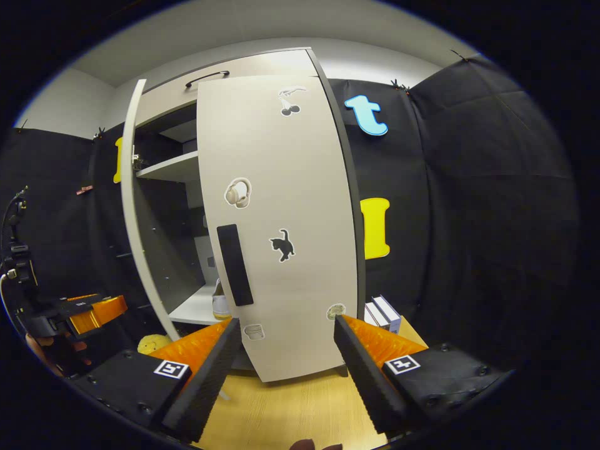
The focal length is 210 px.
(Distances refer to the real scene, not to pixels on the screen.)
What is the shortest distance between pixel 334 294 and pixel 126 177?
56.7cm

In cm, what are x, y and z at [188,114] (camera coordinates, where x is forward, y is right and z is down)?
(40.2, -29.0, -34.3)

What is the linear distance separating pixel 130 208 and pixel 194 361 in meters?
0.451

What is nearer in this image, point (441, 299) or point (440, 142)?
point (440, 142)

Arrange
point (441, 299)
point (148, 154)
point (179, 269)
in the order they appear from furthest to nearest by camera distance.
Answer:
point (441, 299) → point (179, 269) → point (148, 154)

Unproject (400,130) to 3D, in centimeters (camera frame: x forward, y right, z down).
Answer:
(88.3, 55.8, -58.2)

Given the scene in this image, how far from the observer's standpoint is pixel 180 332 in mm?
424

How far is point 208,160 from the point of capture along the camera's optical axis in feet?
1.027

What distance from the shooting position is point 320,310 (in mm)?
385

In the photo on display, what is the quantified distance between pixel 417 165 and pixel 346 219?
840mm

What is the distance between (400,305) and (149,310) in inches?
54.11

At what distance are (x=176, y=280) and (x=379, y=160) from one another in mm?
1027

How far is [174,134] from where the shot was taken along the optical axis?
19.66 inches

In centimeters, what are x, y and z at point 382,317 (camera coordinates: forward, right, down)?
(52.5, 26.4, 32.1)

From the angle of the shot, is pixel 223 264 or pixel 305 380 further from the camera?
pixel 305 380

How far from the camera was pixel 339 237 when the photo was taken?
37.7 centimetres

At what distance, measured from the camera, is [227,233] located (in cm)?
32.9

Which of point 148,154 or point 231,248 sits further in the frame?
point 148,154

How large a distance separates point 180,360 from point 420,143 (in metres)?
1.266

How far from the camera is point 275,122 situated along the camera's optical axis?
13.10 inches

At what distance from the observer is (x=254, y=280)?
0.350 metres

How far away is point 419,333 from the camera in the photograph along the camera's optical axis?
97.1cm

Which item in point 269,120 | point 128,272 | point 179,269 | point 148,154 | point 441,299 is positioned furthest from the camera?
point 441,299
